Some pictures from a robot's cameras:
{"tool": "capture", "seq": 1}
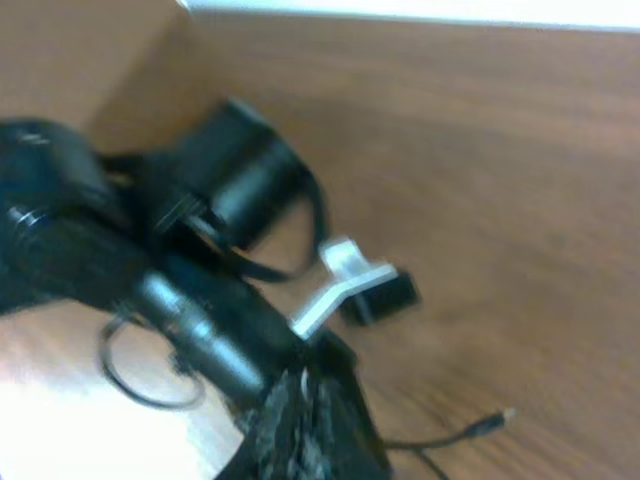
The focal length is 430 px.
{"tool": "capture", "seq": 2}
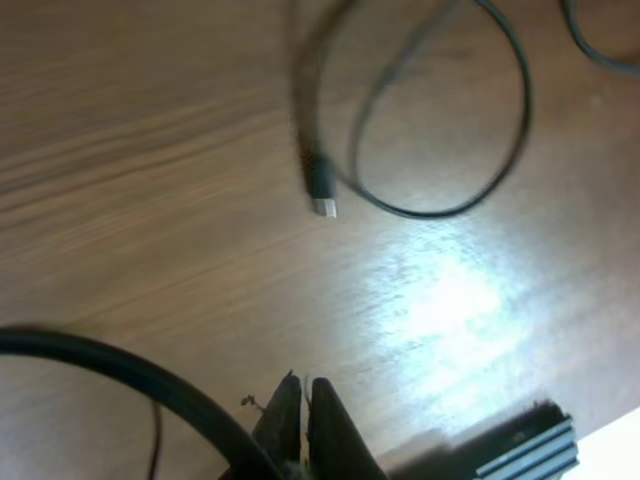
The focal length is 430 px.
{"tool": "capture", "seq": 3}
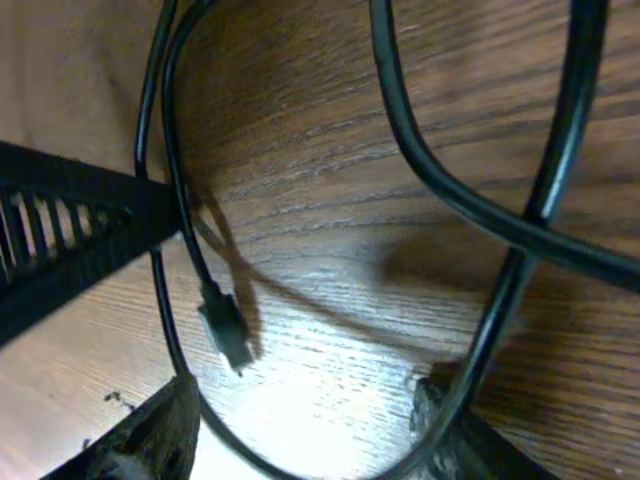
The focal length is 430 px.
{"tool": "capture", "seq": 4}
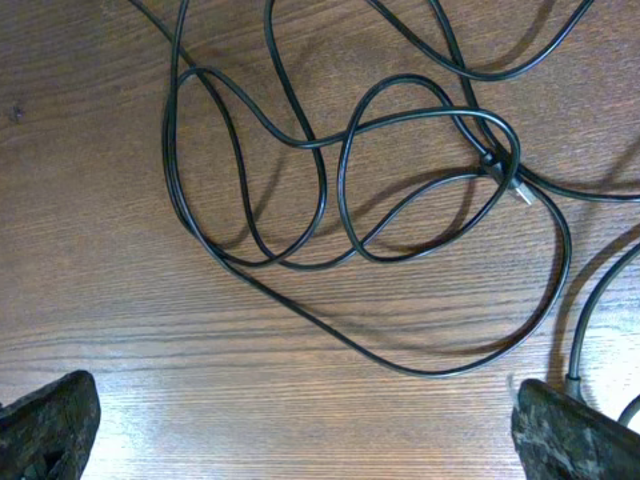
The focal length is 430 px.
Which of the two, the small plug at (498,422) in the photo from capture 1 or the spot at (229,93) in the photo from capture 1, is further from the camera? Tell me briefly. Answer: The spot at (229,93) in the photo from capture 1 lies farther out.
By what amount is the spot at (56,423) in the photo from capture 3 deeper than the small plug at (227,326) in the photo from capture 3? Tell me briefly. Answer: Something like 5.6in.
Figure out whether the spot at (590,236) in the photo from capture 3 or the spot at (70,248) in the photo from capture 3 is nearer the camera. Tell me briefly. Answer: The spot at (590,236) in the photo from capture 3, I think.
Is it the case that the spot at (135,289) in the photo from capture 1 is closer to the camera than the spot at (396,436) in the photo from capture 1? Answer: Yes
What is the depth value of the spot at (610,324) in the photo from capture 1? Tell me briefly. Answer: Roughly 12.5in from the viewpoint.
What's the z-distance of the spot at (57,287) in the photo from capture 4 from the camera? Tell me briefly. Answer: About 11.5in.
